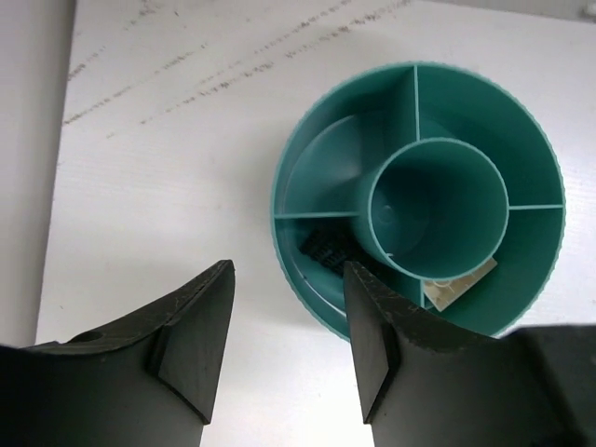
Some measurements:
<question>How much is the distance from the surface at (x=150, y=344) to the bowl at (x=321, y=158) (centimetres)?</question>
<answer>Approximately 18.9 centimeters.</answer>
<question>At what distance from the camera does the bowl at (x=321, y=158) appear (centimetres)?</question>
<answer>I'd estimate 24.2 centimeters.</answer>
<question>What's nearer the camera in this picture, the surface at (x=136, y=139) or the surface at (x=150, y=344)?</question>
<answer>That would be the surface at (x=150, y=344).</answer>
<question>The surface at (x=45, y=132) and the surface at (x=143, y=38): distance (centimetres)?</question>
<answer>approx 10.4 centimeters</answer>
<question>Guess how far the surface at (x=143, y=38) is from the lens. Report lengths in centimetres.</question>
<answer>27.2 centimeters.</answer>
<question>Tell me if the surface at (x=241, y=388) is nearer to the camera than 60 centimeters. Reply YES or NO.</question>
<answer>YES</answer>
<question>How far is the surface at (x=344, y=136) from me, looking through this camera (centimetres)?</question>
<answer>Close to 24.3 centimeters.</answer>
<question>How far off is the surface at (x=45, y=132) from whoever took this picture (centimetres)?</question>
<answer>I'd say 27.4 centimeters.</answer>
